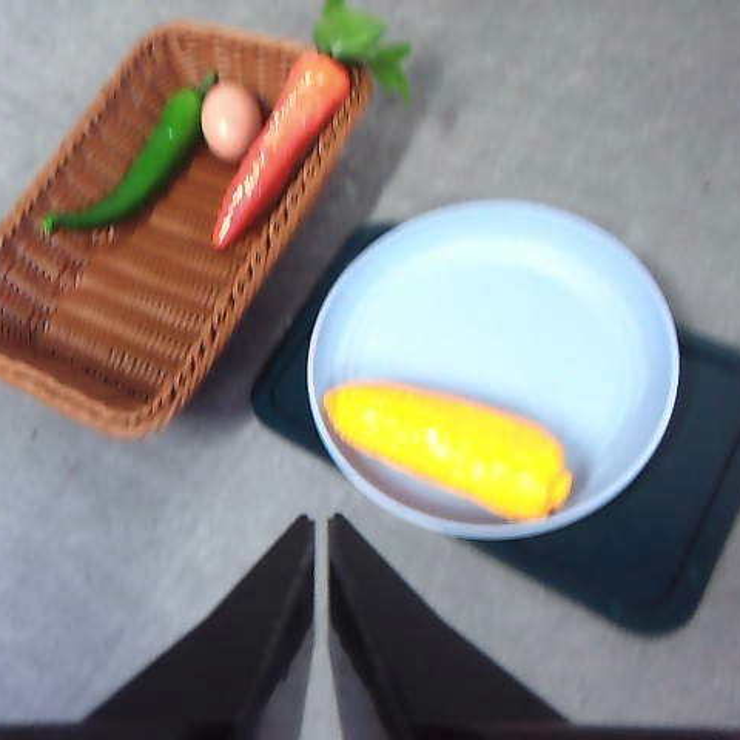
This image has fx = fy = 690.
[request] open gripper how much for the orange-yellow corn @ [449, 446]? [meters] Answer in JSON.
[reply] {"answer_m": 0.047}
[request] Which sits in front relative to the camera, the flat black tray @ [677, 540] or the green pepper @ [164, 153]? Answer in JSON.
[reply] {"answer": "flat black tray"}
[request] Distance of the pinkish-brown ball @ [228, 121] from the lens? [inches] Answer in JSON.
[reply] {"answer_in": 19.6}
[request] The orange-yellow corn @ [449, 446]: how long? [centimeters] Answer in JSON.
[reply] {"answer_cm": 13.2}
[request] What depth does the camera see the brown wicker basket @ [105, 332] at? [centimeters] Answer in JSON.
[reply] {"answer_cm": 48.2}
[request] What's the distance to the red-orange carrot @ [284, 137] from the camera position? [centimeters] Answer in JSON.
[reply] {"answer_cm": 45.5}
